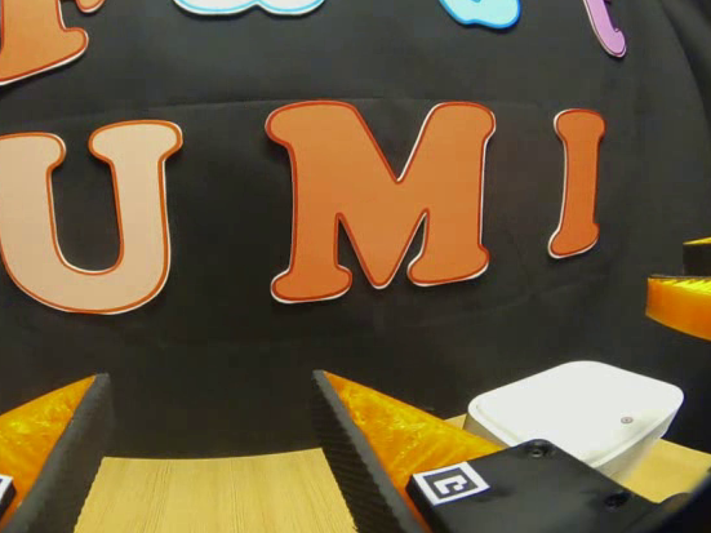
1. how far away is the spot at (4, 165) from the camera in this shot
Around 35.9 cm
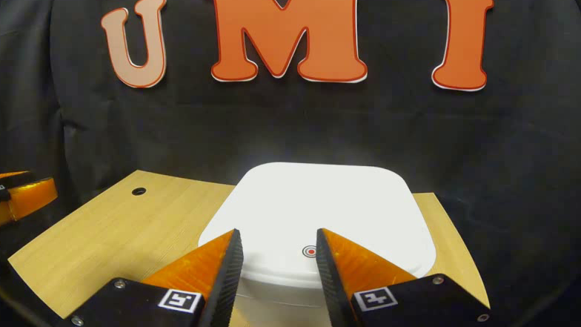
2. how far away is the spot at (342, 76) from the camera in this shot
Around 44.4 cm
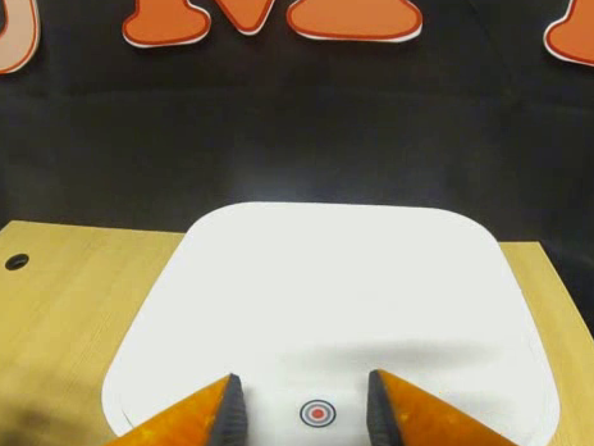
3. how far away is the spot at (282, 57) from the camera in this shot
Around 42.9 cm
